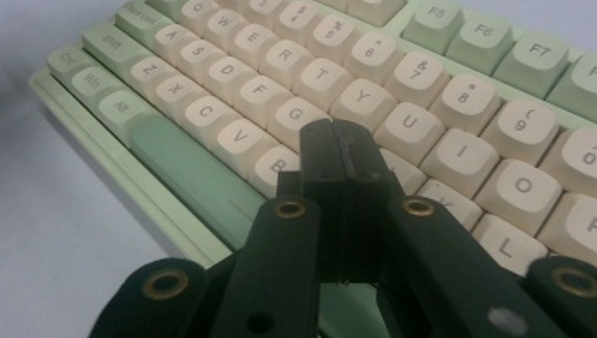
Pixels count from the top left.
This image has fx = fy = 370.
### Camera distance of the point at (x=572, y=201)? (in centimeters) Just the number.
9.9

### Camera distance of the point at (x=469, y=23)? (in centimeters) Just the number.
13.0

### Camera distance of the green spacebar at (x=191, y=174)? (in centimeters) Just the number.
12.6

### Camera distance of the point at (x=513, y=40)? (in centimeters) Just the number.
12.7

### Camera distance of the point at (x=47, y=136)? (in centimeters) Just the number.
17.8

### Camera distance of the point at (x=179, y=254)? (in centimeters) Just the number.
13.8

